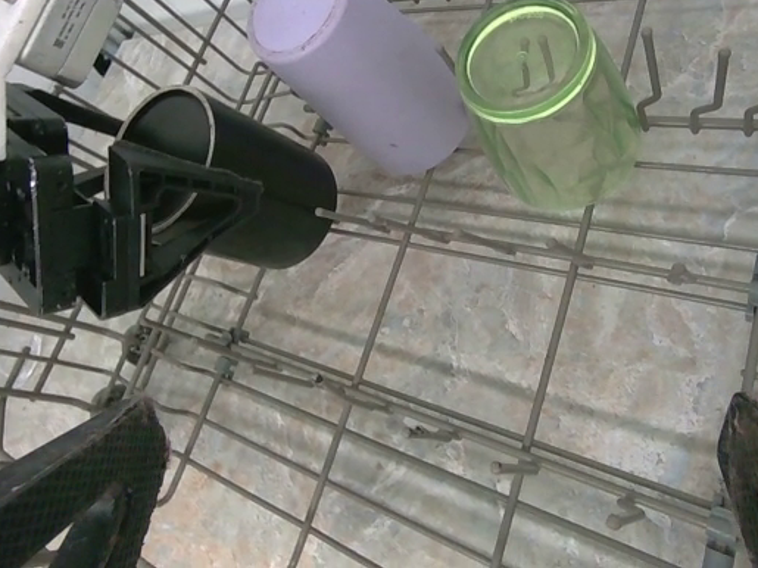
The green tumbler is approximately 2.7 in in width.
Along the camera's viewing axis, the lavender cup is 11.0 in out.
